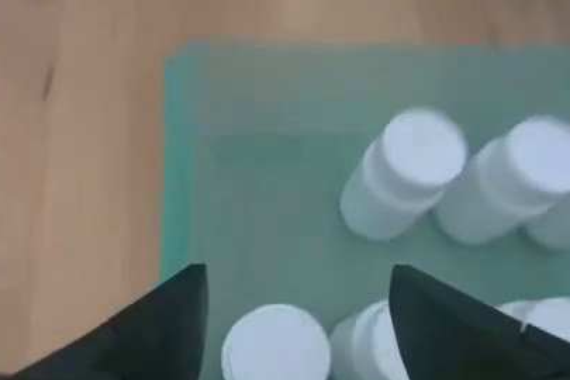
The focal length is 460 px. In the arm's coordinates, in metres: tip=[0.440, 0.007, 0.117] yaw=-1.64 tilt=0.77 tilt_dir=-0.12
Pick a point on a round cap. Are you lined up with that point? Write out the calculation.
Round cap: pixel (275, 361)
Where the gripper would land if it went straight down: (276, 336)
Gap right in the image ≈ 0.000 m
Gap up in the image ≈ -0.008 m
Image right, in the arm's axes = (cos(yaw), sin(yaw)) = (cos(-1.64), sin(-1.64)) = (-0.069, -0.998)
Image up, in the arm's axes = (-sin(yaw), cos(yaw)) = (0.998, -0.069)
Move = gap right × image right + gap up × image up = 0.000 × (-0.069, -0.998) + (-0.008) × (0.998, -0.069) = (-0.008, 0.001) m
Goal = tip + move = (0.440, 0.007) + (-0.008, 0.001) = (0.432, 0.008) m
Length of the move = √((-0.008)² + 0.001²) = 0.008 m
Lined up (within 0.02 m)? 0.008 < 0.02, so yes
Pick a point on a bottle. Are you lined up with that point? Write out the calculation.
Bottle: pixel (413, 161)
Where the gripper would land if it went straight down: (276, 336)
Gap right in the image ≈ 0.057 m
Gap up in the image ≈ 0.071 m
Image right, in the arm's axes = (cos(yaw), sin(yaw)) = (cos(-1.64), sin(-1.64)) = (-0.069, -0.998)
Image up, in the arm's axes = (-sin(yaw), cos(yaw)) = (0.998, -0.069)
Move = gap right × image right + gap up × image up = 0.057 × (-0.069, -0.998) + 0.071 × (0.998, -0.069) = (0.067, -0.062) m
Goal = tip + move = (0.440, 0.007) + (0.067, -0.062) = (0.507, -0.055) m
Length of the move = √(0.067² + (-0.062)²) = 0.091 m
Lined up (within 0.02 m)? 0.091 ≥ 0.02, so no
